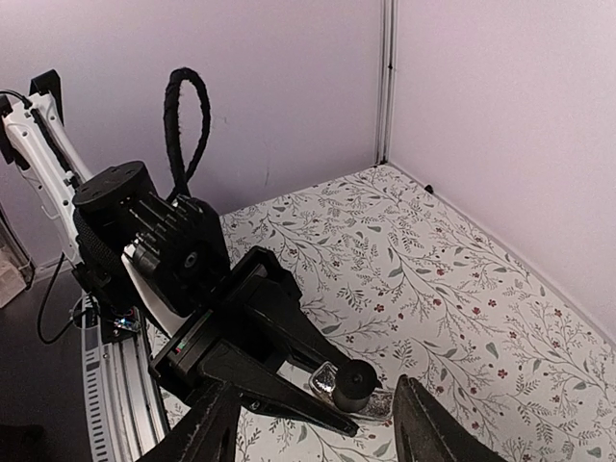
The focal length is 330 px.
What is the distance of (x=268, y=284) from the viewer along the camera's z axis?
0.565 feet

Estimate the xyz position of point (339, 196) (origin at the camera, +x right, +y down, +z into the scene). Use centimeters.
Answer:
(7.3, -7.9, 79.2)

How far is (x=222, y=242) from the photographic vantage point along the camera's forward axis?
132 millimetres

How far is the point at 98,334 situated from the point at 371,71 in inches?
34.22

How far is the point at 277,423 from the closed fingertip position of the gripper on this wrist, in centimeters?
36.4

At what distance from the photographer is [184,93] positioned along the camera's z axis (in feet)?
2.003

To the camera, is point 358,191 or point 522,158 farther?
point 358,191

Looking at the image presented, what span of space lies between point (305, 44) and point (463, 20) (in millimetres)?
356

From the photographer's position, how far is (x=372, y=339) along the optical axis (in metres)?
0.489

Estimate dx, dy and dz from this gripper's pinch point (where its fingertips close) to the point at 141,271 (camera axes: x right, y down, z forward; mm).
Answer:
(-58, -38, 7)

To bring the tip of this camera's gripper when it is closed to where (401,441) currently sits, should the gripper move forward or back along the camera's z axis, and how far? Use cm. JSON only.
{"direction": "back", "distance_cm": 2.6}

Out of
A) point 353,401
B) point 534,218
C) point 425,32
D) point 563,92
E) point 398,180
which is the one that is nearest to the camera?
point 353,401

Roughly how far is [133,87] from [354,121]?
567 millimetres

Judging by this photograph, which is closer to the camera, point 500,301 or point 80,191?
point 80,191

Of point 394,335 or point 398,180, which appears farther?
point 398,180

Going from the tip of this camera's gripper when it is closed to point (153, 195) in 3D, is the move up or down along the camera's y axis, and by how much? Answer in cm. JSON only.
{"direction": "up", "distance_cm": 6.4}

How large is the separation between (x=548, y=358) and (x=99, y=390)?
737mm

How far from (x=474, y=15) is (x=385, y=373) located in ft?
2.229

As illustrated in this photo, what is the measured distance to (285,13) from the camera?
605mm

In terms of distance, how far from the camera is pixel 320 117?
0.802m

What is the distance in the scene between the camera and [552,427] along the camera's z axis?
327 mm

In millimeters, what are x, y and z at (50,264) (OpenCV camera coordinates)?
(-632, 85, 626)

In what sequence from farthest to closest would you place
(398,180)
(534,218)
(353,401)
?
(398,180) → (534,218) → (353,401)

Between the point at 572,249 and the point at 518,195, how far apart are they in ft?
0.523

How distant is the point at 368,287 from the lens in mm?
571

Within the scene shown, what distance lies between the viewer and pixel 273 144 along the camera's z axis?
2.578 feet

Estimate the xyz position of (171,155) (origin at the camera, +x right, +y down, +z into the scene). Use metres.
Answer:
(-0.061, -0.033, 0.134)
